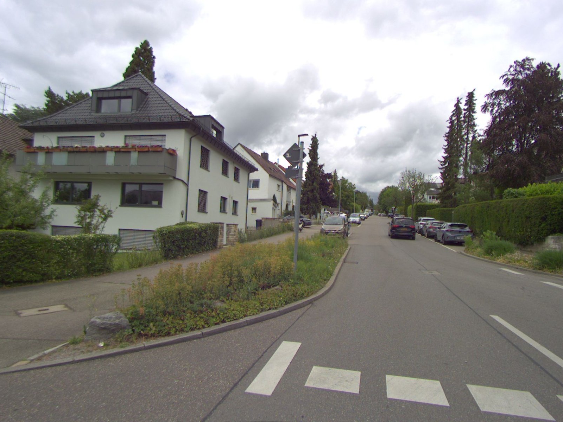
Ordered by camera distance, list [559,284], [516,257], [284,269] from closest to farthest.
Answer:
[284,269], [559,284], [516,257]

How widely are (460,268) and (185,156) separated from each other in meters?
15.4

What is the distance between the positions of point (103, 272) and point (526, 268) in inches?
539

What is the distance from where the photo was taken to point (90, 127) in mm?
21041

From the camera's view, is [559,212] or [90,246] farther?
[559,212]

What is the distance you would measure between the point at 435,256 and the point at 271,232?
41.9 feet

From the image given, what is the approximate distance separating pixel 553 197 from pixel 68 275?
20706 millimetres

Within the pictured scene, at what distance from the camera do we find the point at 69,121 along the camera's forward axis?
21.0m

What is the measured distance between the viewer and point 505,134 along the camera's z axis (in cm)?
4062

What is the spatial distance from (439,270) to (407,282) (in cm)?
268

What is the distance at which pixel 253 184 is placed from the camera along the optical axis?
169 feet

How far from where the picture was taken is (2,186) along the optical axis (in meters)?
10.1

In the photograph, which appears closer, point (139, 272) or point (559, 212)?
point (139, 272)

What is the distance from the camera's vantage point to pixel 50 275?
8523 mm

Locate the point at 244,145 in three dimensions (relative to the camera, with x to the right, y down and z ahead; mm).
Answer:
(-5734, -9562, 52179)

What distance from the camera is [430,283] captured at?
8610mm

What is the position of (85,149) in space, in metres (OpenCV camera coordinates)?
(-11.25, -3.36, 19.40)

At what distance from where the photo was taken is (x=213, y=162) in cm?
2485

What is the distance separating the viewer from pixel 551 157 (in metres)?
41.1

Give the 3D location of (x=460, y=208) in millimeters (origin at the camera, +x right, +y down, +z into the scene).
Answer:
(15873, -197, 31537)

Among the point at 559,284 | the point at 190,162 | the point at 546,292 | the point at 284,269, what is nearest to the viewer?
the point at 284,269

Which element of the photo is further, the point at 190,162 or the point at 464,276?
the point at 190,162

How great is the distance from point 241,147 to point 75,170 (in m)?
32.9
